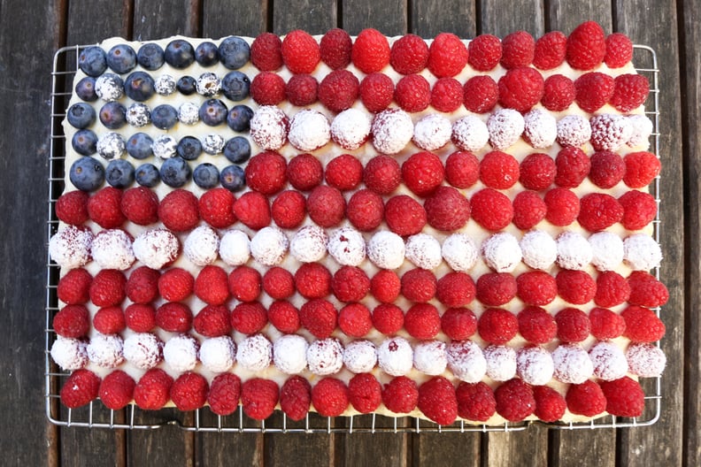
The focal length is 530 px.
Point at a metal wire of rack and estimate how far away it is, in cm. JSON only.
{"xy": [279, 420], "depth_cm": 34.2}
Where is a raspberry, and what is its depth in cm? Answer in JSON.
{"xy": [438, 400], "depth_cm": 28.7}
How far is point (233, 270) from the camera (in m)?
0.305
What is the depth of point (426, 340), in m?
0.296
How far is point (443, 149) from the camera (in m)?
0.307
